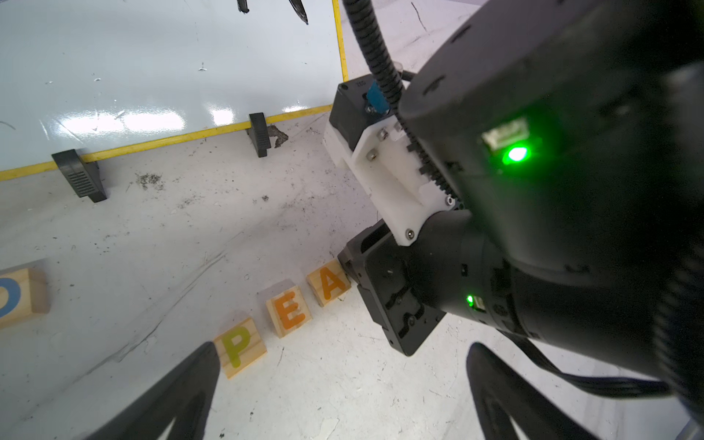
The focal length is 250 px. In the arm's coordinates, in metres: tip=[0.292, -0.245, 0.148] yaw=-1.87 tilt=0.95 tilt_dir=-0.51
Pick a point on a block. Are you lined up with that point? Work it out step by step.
Block: pixel (240, 347)
Going straight down, the gripper lands at: (302, 351)
Gap right in the image: about -0.048 m
Gap up in the image: about 0.003 m
Image right, in the arm's axes = (cos(yaw), sin(yaw)) = (cos(-1.87), sin(-1.87)) = (-0.295, -0.956)
Image up, in the arm's axes = (-sin(yaw), cos(yaw)) = (0.956, -0.295)
Move = gap right * image right + gap up * image up = -0.048 * (-0.295, -0.956) + 0.003 * (0.956, -0.295) = (0.017, 0.045) m
New position = tip + move = (0.292, -0.245) + (0.017, 0.045) = (0.309, -0.200) m
Distance to move = sqrt(0.017^2 + 0.045^2) = 0.048 m
Lined up (within 0.02 m)? 0.048 >= 0.02, so no
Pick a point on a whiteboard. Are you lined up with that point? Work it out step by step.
Whiteboard: pixel (118, 72)
Going straight down, the gripper lands at: (302, 351)
Gap right in the image: about -0.160 m
Gap up in the image: about 0.178 m
Image right, in the arm's axes = (cos(yaw), sin(yaw)) = (cos(-1.87), sin(-1.87)) = (-0.295, -0.956)
Image up, in the arm's axes = (-sin(yaw), cos(yaw)) = (0.956, -0.295)
Move = gap right * image right + gap up * image up = -0.160 * (-0.295, -0.956) + 0.178 * (0.956, -0.295) = (0.217, 0.100) m
New position = tip + move = (0.292, -0.245) + (0.217, 0.100) = (0.509, -0.145) m
Distance to move = sqrt(0.217^2 + 0.100^2) = 0.239 m
Lined up (within 0.02 m)? 0.239 >= 0.02, so no
